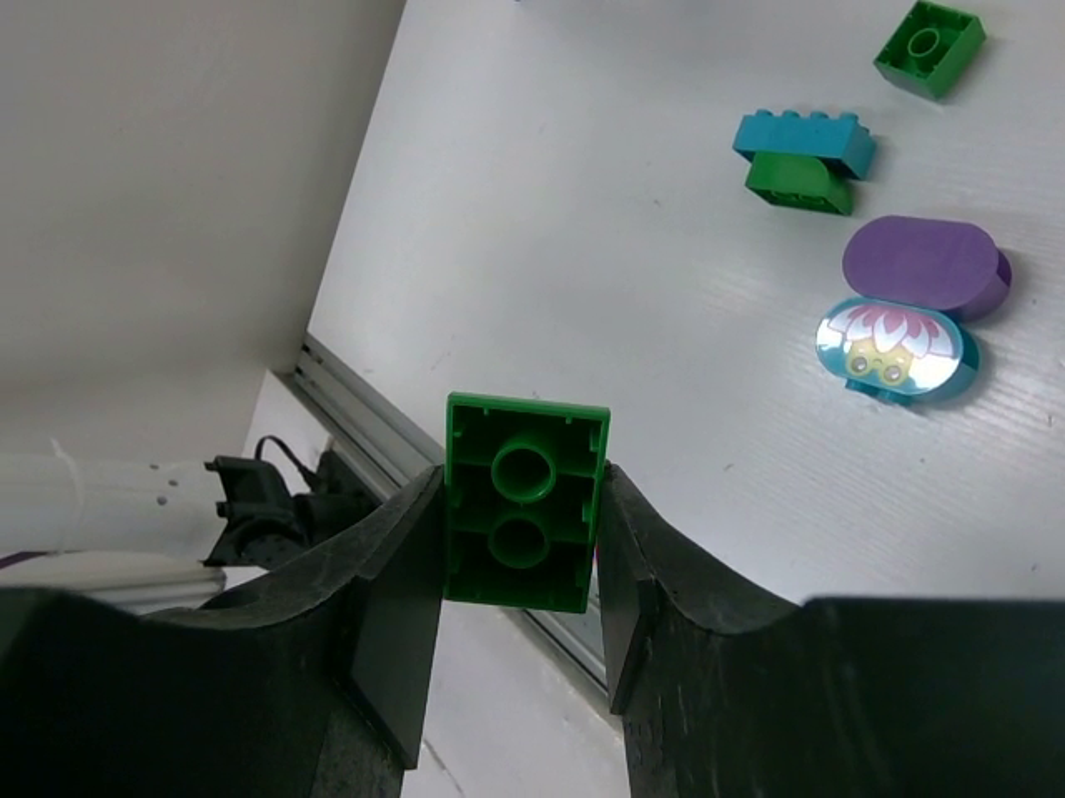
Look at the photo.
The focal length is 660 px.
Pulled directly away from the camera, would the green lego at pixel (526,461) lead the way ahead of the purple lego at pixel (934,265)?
no
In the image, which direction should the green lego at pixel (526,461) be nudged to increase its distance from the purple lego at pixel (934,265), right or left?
left
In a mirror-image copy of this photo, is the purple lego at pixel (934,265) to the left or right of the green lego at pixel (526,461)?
left
